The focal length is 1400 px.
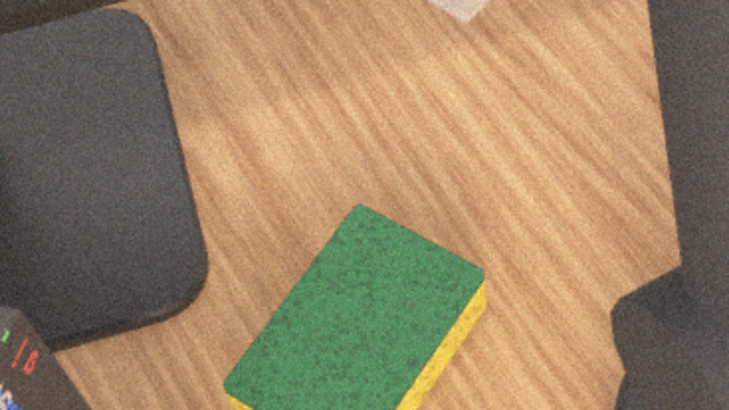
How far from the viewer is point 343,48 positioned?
65.4 centimetres

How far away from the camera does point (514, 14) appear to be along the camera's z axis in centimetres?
65.4

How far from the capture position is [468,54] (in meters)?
0.645

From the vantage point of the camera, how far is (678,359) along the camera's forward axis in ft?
1.370

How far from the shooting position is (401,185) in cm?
61.4

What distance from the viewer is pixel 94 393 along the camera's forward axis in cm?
57.8

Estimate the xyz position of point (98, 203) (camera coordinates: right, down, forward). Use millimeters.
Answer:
(-117, -1, 612)

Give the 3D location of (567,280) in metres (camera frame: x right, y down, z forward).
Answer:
(0.085, 0.031, 0.583)

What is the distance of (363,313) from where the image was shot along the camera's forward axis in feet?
1.802

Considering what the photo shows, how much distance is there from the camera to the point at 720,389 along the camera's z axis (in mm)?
404

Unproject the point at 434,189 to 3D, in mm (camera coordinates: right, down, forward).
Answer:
(31, -7, 611)

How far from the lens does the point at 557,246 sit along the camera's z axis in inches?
23.27
